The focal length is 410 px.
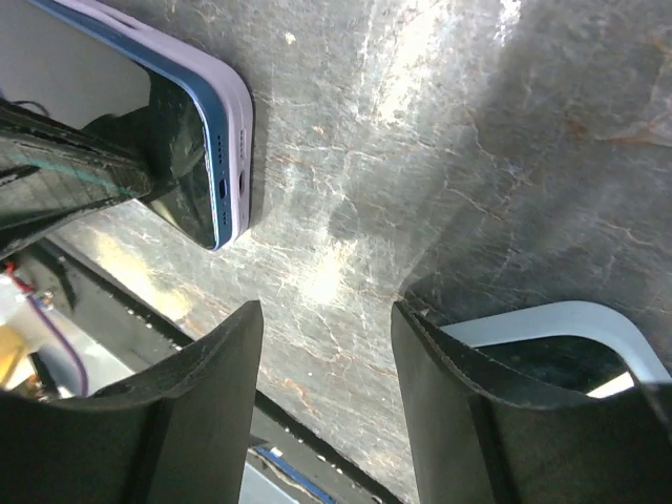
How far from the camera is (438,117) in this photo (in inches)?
4.08

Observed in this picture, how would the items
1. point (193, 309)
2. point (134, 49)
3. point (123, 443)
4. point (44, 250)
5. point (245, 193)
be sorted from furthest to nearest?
point (44, 250), point (193, 309), point (245, 193), point (134, 49), point (123, 443)

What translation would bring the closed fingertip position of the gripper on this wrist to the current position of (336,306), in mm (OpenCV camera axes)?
(3, 1, 22)

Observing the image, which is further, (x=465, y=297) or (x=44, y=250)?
(x=44, y=250)

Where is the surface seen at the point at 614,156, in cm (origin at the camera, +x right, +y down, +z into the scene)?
(6.1, -2.1, 8.8)

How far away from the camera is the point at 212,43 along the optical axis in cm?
12.7

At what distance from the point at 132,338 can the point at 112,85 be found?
25.4 cm

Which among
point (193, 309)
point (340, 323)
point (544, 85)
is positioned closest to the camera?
point (544, 85)

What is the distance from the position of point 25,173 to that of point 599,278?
0.17m

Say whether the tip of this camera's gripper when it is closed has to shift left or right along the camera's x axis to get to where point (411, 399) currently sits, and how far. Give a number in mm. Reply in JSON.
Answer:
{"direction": "right", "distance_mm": 24}

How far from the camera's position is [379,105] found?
0.361ft

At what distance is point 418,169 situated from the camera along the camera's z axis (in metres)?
0.12

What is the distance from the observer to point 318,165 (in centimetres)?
13.3

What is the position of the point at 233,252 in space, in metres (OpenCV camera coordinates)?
(-0.046, 0.000, 0.189)

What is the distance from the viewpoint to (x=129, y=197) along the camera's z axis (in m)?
0.15

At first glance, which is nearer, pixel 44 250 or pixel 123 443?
pixel 123 443

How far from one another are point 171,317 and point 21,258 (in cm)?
18.1

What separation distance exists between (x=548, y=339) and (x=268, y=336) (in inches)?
5.68

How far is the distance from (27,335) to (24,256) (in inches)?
13.69

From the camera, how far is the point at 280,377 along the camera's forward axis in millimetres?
240

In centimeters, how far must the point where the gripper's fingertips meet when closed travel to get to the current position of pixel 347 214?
3.6

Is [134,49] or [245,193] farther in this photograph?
[245,193]

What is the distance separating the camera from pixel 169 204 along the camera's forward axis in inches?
6.32

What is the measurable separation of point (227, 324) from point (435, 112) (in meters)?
0.08

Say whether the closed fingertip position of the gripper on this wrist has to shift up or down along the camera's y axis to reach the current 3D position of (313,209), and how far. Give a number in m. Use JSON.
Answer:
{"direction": "up", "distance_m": 0.036}

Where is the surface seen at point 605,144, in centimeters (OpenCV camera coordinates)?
(5.9, -2.3, 8.8)

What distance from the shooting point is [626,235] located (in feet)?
0.32
